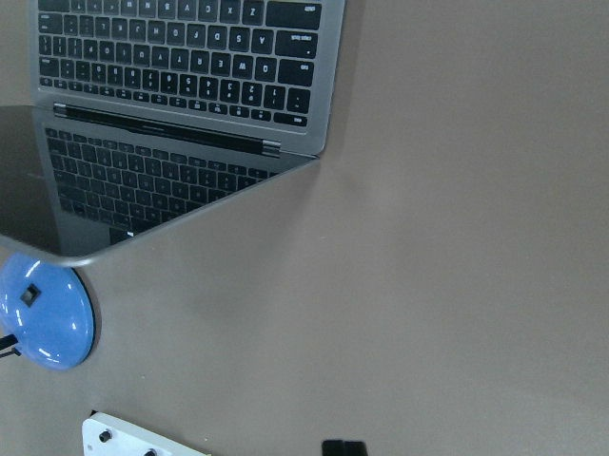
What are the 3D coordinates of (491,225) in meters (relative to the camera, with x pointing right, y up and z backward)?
(0.121, 0.001, -0.287)

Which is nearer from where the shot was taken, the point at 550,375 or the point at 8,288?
the point at 550,375

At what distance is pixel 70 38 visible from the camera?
38.4 cm

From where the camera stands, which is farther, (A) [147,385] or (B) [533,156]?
(A) [147,385]

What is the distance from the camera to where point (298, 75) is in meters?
0.309

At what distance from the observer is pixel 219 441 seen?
425 mm

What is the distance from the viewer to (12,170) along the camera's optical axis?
0.222 metres

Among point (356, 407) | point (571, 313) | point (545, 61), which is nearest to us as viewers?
point (545, 61)

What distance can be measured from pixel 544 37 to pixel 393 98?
0.092 m

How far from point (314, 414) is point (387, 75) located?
27.7 cm

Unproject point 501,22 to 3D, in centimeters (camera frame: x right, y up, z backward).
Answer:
(11.7, 12.2, -26.1)

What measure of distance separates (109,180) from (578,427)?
32.8 centimetres

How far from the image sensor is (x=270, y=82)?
31.8 centimetres

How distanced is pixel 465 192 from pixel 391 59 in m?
0.100

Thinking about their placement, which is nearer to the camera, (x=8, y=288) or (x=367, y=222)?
(x=367, y=222)

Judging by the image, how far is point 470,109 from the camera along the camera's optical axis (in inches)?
10.92

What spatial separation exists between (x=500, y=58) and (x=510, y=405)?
0.231 m

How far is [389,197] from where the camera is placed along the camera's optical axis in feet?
1.016

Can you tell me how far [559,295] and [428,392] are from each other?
117mm

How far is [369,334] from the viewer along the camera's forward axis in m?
0.338

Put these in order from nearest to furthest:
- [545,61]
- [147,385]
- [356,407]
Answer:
[545,61], [356,407], [147,385]

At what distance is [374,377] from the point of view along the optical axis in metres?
0.344

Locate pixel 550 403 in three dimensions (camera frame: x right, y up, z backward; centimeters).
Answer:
(16.4, -11.9, -29.5)
